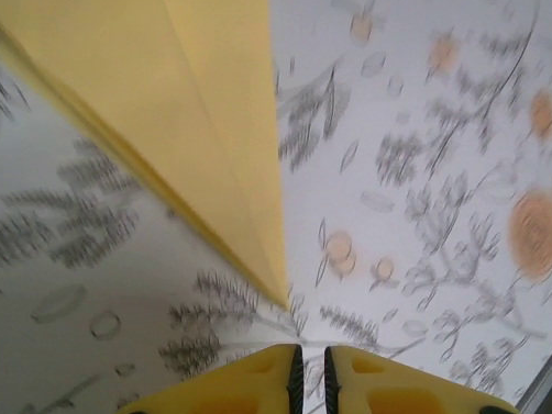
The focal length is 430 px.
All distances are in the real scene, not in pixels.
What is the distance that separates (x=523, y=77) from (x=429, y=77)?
6.1 cm

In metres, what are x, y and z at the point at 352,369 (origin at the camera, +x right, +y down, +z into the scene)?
(0.014, 0.029, 0.076)

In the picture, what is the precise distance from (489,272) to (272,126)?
0.109 m

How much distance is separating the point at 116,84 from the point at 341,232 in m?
0.077

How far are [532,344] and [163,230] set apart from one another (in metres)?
0.166

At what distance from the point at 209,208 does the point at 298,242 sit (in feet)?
0.096

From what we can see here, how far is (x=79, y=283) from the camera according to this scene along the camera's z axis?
0.103 m

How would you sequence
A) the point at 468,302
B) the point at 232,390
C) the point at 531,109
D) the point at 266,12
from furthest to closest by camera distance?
the point at 531,109
the point at 468,302
the point at 266,12
the point at 232,390

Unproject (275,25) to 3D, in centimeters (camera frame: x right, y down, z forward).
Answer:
(0.0, -5.4, 12.8)

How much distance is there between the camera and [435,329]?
15.3cm

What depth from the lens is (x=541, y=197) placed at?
18.5 centimetres

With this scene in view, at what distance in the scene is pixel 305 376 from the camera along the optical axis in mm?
128

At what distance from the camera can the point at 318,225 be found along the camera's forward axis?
132mm

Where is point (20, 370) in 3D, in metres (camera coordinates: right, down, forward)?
(-0.056, 0.036, 0.097)

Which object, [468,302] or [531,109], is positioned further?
[531,109]

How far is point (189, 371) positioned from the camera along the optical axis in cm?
11.3

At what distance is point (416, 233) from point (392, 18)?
7.7cm

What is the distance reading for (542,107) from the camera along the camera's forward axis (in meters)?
0.188

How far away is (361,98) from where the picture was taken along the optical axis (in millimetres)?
141

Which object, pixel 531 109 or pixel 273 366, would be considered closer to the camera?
pixel 273 366

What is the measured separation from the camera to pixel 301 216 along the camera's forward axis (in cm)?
13.0

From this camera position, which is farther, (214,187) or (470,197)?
(470,197)

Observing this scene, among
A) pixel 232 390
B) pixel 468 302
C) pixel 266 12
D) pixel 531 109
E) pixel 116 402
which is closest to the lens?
pixel 232 390
